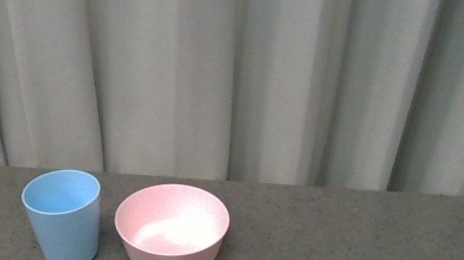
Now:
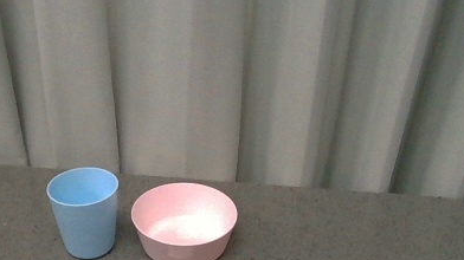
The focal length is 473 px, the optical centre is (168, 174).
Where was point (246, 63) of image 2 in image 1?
[237, 54]
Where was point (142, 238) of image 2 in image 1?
[127, 246]
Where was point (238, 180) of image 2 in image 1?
[229, 178]
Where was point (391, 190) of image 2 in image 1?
[390, 187]
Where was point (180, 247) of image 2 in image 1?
[167, 257]
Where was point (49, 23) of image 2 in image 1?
[23, 12]
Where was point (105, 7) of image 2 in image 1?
out of view
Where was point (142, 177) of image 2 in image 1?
[128, 176]
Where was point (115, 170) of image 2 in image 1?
[98, 170]
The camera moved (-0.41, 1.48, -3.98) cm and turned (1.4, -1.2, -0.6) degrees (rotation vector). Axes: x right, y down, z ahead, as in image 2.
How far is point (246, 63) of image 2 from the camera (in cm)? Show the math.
Match in image 1: (237, 54)
Lens distortion: small
With the camera's turn undone = (237, 54) rotated by (-1.4, 1.2, 0.6) degrees = (248, 67)
Disparity in y = 67 - 63 = 4 px, too small to triangulate
Estimated depth ≈ 62.1 cm
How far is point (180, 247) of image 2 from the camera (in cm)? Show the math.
Match in image 1: (167, 257)
Lens distortion: small
With the camera's turn undone = (167, 257) rotated by (-1.4, 1.2, 0.6) degrees = (176, 269)
Disparity in y = 269 - 247 = 22 px
Pixels from centre = 269 - 174 = 95 px
Depth = (focal length * move down - pixels from centre * move ahead) / disparity = (473 * 1.48 - 95 * (-3.98)) / 22 = (700.04 - (-378.1)) / 22 = 1078.14 / 22 = 49.0 cm
